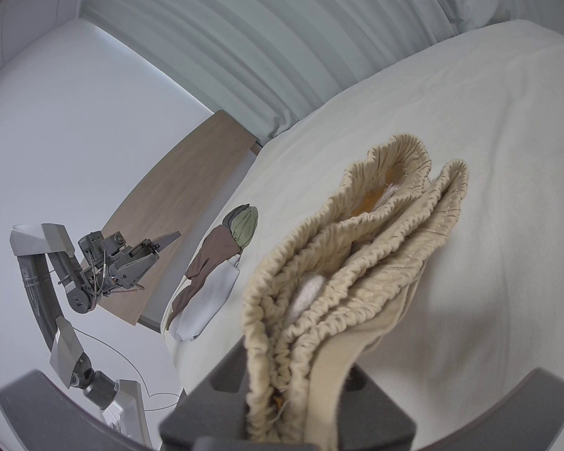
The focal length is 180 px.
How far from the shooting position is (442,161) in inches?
8.06

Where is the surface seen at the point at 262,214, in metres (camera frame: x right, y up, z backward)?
(-0.063, 0.034, -0.582)

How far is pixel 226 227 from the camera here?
620 millimetres

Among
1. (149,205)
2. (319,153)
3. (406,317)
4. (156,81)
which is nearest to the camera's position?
(406,317)

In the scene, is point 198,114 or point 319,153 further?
point 198,114

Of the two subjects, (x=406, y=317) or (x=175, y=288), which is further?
(x=175, y=288)

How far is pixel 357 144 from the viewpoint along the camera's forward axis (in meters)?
0.41

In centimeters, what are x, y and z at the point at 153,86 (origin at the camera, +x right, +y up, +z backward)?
(-96.3, 104.2, -99.1)

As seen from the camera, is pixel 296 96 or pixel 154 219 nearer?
pixel 154 219

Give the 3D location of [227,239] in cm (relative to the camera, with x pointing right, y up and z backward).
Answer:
(-17.3, -4.4, -56.7)

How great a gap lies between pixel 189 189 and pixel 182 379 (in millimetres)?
960

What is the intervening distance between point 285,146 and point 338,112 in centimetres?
33.7

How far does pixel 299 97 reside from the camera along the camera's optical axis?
1.06 metres

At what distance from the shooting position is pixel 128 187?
0.84 meters

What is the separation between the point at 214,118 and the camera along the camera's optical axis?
1.21m

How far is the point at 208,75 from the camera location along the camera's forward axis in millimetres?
1022

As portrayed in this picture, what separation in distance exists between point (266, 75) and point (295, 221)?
111.8 centimetres

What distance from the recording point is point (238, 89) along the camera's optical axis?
1.09 meters

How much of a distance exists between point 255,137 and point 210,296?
131.4 centimetres

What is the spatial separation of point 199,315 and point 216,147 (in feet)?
3.64

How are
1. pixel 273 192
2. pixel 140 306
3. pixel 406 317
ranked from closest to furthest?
pixel 406 317
pixel 273 192
pixel 140 306

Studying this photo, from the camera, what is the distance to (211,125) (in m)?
1.19

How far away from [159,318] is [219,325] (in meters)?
0.68
